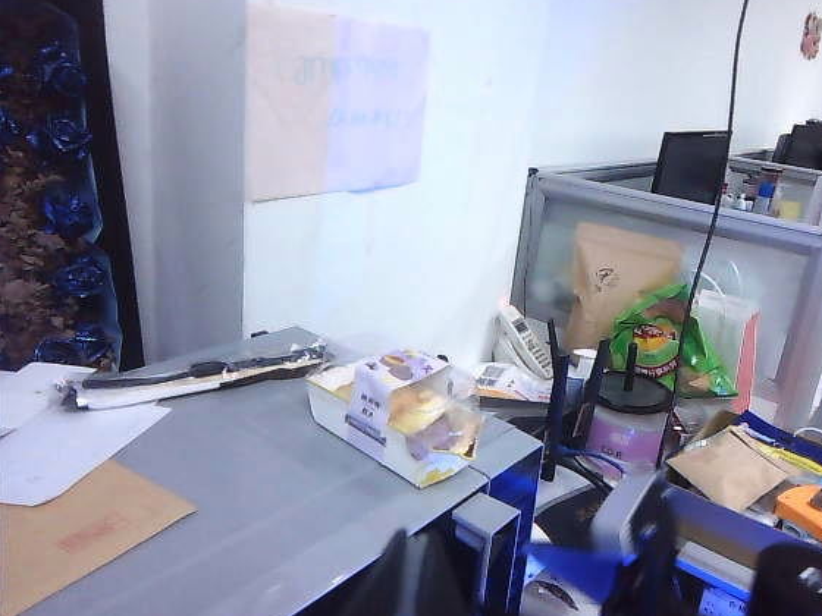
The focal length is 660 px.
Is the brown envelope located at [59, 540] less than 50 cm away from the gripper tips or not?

Yes.

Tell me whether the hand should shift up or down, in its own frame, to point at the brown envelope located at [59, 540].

Down.

